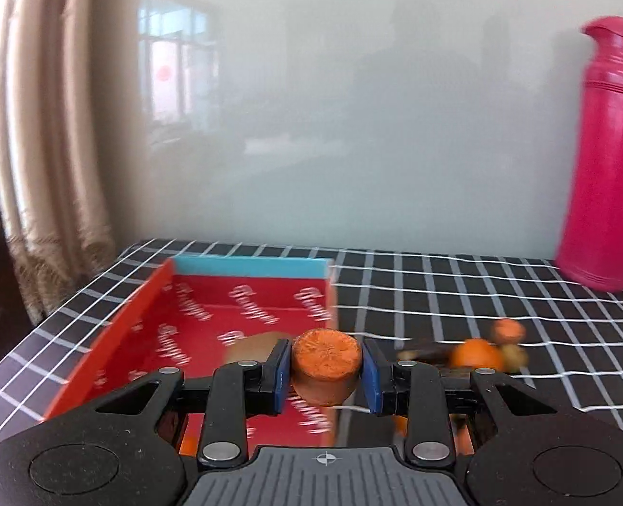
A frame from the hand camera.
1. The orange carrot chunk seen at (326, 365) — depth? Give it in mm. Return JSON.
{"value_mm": 118}
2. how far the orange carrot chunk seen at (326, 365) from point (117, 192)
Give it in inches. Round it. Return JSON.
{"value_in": 24}
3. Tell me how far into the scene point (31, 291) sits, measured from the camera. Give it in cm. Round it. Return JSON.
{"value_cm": 51}
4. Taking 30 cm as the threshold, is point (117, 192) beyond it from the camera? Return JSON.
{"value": true}
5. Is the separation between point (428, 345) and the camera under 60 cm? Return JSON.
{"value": true}
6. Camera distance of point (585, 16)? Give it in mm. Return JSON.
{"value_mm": 332}
